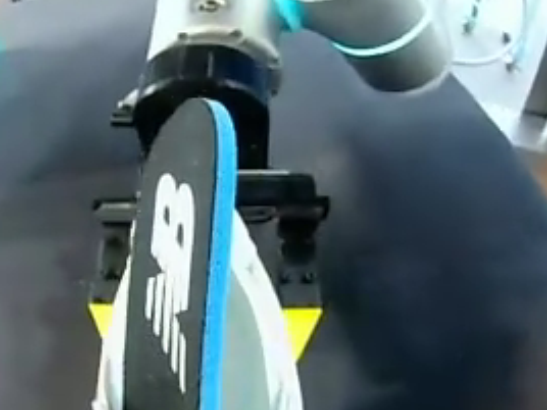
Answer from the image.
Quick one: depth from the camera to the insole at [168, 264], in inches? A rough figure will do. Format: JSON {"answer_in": 5}
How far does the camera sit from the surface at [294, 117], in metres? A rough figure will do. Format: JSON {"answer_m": 0.42}
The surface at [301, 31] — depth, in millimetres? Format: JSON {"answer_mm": 578}
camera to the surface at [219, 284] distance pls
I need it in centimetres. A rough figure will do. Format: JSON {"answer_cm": 11}
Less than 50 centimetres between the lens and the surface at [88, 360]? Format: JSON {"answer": true}
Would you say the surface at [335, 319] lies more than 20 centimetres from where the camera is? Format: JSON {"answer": true}
